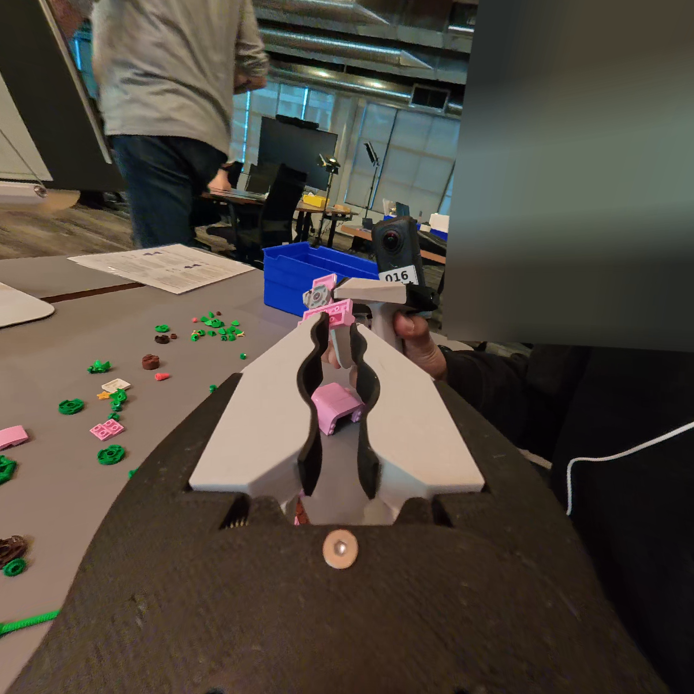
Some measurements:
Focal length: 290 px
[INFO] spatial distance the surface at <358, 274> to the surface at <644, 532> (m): 0.593
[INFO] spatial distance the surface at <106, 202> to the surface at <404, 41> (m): 4.482
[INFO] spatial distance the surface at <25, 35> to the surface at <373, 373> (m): 0.554
